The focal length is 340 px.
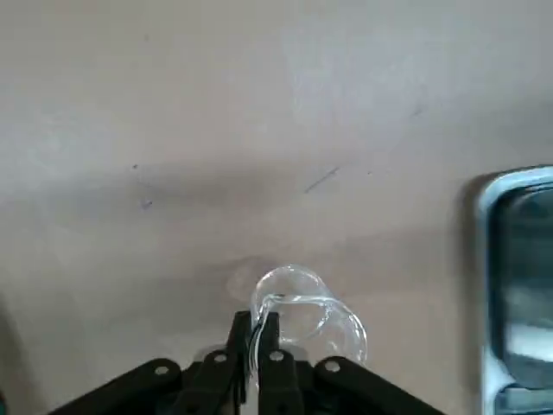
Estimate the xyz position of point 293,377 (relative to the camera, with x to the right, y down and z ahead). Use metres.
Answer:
(0.005, 0.049, 0.096)

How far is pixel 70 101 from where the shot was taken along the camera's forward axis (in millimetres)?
217

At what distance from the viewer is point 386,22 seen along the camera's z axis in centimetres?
20.8

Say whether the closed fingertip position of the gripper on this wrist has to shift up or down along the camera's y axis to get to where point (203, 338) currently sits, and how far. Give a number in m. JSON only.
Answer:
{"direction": "down", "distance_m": 0.044}

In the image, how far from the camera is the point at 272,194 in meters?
0.23

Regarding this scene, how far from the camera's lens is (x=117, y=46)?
210 mm

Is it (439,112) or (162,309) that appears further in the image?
(162,309)

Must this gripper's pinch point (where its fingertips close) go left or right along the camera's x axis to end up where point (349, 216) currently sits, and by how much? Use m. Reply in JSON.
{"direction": "right", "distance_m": 0.059}

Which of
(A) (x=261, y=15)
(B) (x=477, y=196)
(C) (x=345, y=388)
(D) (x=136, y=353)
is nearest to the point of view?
(C) (x=345, y=388)

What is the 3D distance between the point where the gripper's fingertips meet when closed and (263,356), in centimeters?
4.5

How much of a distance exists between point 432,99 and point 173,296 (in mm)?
226

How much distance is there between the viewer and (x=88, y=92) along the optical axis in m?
0.22

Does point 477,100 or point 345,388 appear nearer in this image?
point 345,388

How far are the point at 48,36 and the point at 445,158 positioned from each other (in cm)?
26.8

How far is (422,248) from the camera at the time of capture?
0.784 feet

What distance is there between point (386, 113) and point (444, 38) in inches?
2.25

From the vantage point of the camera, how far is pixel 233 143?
22.3 centimetres

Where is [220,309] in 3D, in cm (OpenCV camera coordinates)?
(-4.2, 7.5, 24.9)

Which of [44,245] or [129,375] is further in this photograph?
[44,245]

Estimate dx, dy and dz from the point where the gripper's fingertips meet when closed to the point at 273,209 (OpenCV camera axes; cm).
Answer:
(0.6, -5.4, 7.7)

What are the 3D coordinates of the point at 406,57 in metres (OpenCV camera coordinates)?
(0.082, -0.097, 0.212)

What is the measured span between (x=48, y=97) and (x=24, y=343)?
186 millimetres

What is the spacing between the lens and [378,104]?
21.8 centimetres

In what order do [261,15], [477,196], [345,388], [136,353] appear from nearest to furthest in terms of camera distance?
[345,388], [261,15], [477,196], [136,353]

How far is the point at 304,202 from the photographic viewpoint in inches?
9.14

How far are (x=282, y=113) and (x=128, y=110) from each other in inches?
3.97

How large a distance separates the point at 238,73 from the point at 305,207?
0.10 metres
